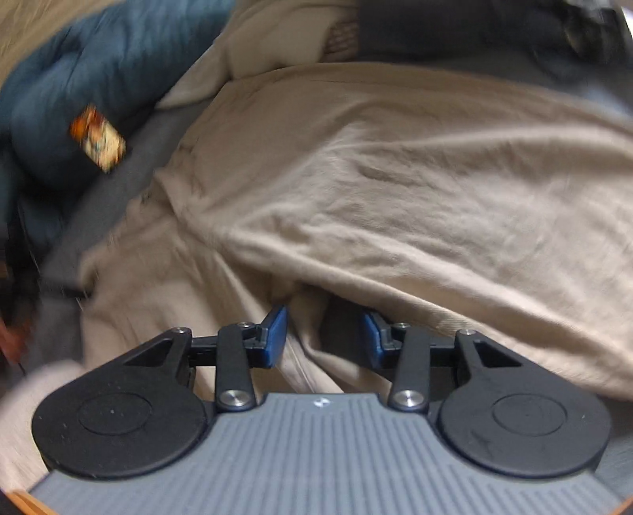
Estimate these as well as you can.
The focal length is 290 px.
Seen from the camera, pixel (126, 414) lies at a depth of two inches.
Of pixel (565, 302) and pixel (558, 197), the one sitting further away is pixel (558, 197).
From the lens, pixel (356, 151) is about eight inches away.
